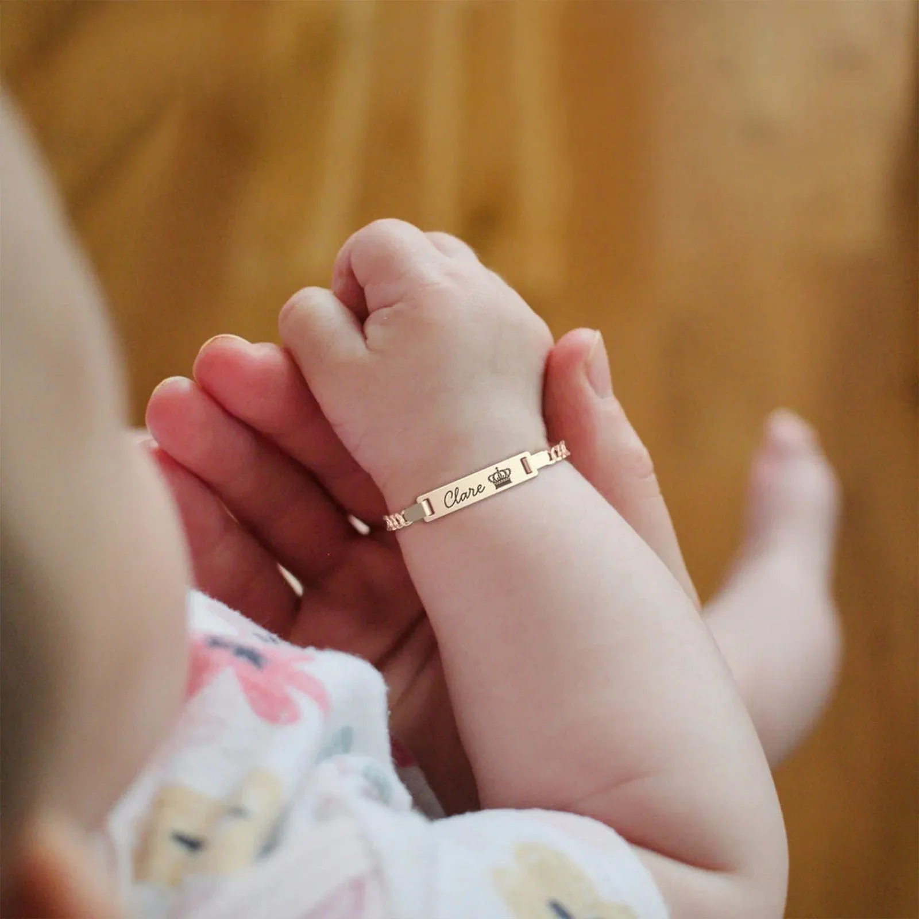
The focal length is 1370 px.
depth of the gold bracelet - 29.8 cm
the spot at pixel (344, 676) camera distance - 28.0 cm
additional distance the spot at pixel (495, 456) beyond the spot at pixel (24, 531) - 11.0 cm
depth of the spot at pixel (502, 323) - 32.0 cm
